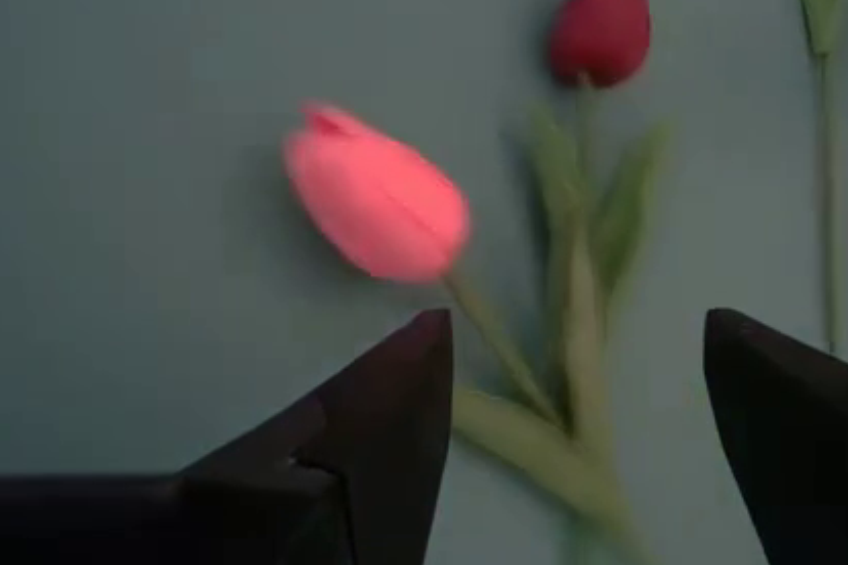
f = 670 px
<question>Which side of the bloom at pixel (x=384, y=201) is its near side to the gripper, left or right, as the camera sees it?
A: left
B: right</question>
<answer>B: right</answer>
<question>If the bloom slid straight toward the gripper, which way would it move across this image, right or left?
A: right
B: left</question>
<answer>A: right</answer>
